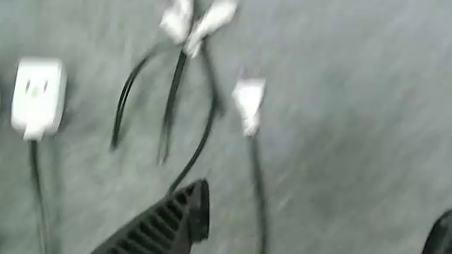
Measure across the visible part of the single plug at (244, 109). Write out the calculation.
Actual size: about 4.3 cm
Opposite edges: (242, 127), (250, 78)
Size in pixels = sqrt((250 - 242)^2 + (127 - 78)^2) = 50 px
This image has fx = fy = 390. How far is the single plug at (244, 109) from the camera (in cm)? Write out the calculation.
Depth = focal length * actual size / size in pixels = 390 * 4.3 / 50 = 33.5 cm
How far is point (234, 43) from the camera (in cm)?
33.2
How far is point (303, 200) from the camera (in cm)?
30.3
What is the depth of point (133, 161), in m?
0.29
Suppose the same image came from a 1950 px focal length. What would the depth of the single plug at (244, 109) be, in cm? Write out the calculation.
Depth = focal length * actual size / size in pixels = 1950 * 4.3 / 50 = 167.7 cm
